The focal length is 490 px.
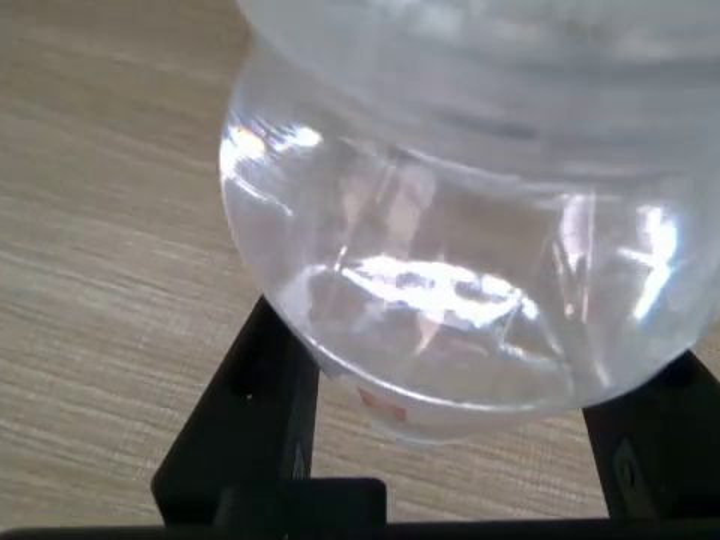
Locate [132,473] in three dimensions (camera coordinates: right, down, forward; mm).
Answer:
(-92, 83, 206)

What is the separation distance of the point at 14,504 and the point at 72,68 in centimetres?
21.2

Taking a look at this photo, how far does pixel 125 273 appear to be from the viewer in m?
0.237

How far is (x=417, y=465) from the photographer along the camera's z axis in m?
0.207

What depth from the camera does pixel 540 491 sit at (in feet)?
0.669

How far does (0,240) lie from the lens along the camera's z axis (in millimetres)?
239

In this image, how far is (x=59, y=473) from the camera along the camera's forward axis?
20.7cm

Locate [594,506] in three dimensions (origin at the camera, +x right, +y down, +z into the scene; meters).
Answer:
(0.100, 0.101, 0.201)

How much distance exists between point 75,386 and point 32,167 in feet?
0.370

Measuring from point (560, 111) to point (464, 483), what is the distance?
0.188 m

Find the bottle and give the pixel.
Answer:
(486,224)

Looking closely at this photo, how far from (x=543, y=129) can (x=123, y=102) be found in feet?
0.720

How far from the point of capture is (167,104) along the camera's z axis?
0.871 feet

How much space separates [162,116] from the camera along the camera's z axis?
26.3cm

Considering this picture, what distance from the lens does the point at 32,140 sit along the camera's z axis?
256 mm
